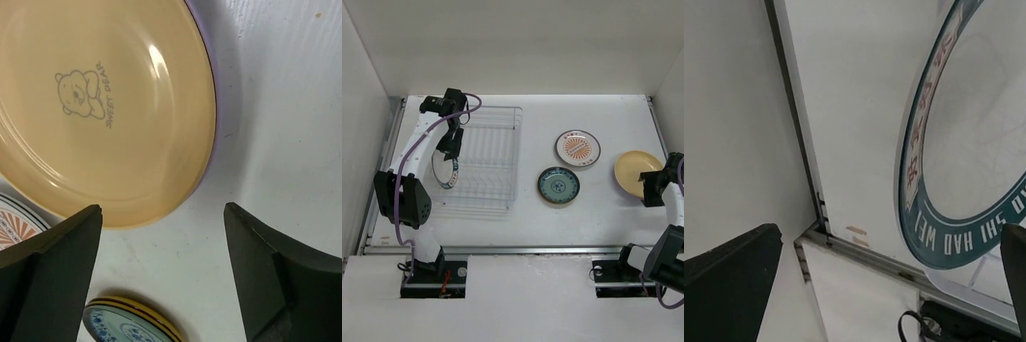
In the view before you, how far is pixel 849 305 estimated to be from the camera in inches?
22.93

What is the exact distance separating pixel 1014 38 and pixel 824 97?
200mm

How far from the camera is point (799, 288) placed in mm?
617

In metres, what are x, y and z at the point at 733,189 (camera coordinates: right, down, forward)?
(-0.142, 0.023, 0.467)

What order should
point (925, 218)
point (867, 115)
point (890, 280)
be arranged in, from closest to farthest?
point (925, 218) → point (867, 115) → point (890, 280)

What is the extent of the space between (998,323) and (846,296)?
0.240 metres

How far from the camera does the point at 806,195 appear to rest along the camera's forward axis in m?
0.582

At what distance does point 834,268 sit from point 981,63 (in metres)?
0.374

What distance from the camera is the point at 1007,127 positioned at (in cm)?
28.9

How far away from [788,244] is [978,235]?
404 mm

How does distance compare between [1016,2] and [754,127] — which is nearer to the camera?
[1016,2]

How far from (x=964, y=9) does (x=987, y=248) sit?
14.5cm

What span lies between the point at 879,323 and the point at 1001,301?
22.4cm

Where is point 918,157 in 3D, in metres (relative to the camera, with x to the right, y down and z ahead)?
(0.025, -0.005, 0.144)

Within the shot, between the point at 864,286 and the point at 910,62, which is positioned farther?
the point at 864,286

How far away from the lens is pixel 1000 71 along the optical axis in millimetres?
272

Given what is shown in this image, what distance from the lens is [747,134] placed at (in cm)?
46.8

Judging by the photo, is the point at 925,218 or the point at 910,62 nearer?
the point at 925,218

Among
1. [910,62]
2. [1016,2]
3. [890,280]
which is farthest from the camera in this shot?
[890,280]

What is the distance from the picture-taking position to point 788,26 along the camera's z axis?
1.248 ft

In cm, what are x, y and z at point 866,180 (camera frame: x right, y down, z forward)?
(1.3, 1.2, 42.2)

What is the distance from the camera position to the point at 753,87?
462 millimetres

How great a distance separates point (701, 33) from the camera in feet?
1.301
